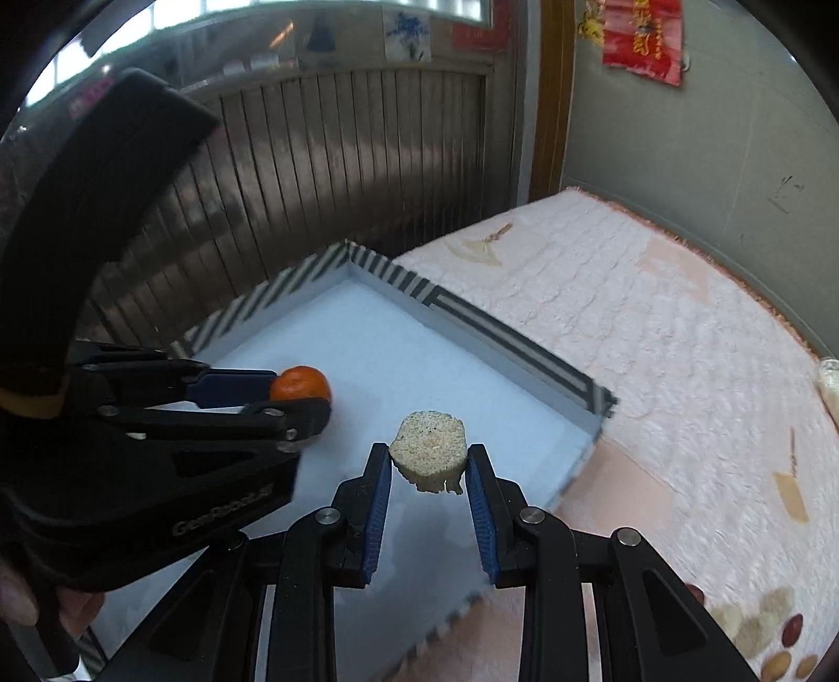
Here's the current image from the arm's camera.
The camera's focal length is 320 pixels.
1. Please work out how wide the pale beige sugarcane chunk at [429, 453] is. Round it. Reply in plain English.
The real-world width of the pale beige sugarcane chunk at [429, 453] is close to 3 cm.
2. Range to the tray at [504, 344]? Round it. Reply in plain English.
From where the picture was taken, the tray at [504, 344] is about 18 cm away.
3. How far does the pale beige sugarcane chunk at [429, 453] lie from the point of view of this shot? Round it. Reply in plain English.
The pale beige sugarcane chunk at [429, 453] has a depth from the camera of 11 cm.
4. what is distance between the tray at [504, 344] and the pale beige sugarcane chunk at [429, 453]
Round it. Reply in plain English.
The tray at [504, 344] and the pale beige sugarcane chunk at [429, 453] sit about 9 cm from each other.
